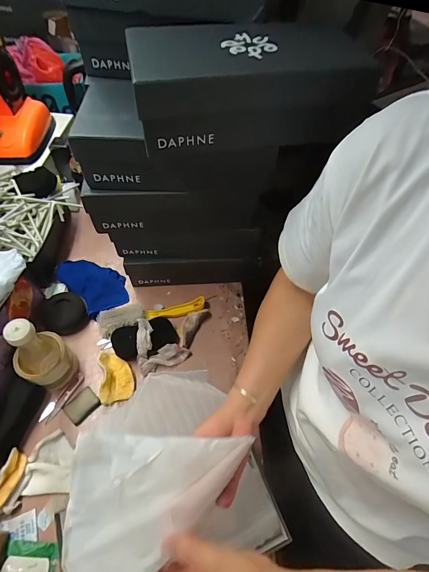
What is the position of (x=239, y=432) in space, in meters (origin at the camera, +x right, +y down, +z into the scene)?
(0.033, 0.198, 0.425)

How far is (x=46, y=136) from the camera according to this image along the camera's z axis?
82.6 cm

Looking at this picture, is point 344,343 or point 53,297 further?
point 53,297

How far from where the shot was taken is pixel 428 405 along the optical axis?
0.23 metres

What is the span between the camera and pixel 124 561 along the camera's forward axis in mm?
343

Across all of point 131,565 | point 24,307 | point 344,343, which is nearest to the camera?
point 344,343

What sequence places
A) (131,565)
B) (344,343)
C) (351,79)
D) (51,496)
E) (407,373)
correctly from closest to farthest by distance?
(407,373)
(344,343)
(131,565)
(351,79)
(51,496)

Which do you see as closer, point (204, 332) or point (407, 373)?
point (407, 373)

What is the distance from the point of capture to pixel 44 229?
714mm

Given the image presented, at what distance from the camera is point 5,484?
1.638 feet

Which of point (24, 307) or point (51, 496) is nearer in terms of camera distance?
point (51, 496)

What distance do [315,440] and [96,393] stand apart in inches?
16.25

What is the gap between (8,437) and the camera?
55.0cm

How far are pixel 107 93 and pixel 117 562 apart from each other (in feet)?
2.14

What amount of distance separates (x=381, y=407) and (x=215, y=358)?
0.41 meters

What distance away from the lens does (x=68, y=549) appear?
354 millimetres

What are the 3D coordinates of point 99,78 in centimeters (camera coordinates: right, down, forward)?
(-19.3, -34.9, 53.0)

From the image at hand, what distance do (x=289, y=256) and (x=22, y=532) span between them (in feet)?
1.91

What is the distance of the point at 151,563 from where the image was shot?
33.9 cm

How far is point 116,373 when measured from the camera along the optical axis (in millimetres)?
620

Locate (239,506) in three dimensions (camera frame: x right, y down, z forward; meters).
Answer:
(0.036, 0.311, 0.445)

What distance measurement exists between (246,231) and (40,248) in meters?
0.45

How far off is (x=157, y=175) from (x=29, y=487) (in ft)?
1.79
